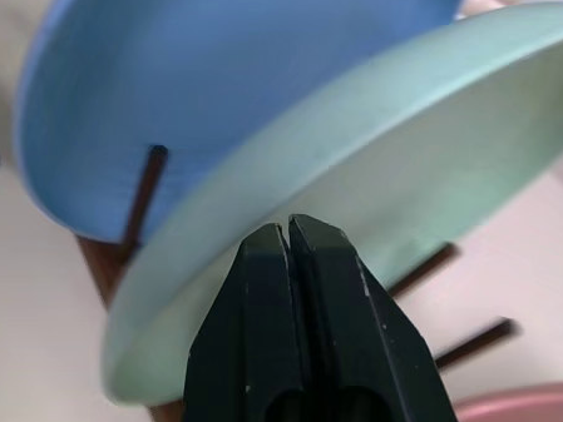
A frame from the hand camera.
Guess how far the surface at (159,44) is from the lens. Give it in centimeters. ~17.3 centimeters.
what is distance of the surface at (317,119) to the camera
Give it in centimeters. ~8.9 centimeters.
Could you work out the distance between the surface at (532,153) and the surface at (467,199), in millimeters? ~31 millimeters.
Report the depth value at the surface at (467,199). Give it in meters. ~0.213 meters.
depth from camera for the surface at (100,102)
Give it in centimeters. ~17.3 centimeters.
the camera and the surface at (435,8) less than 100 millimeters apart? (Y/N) N.
